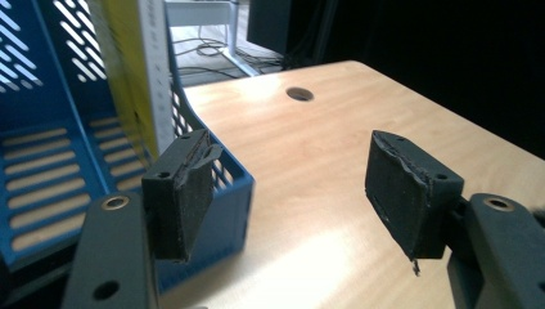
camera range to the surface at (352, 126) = 43 cm.
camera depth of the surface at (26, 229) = 23 cm.
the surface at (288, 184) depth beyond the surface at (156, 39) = 14 cm.
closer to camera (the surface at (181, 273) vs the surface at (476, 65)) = The surface at (181, 273).
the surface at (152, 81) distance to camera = 19 cm.
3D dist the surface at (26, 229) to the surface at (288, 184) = 24 cm.
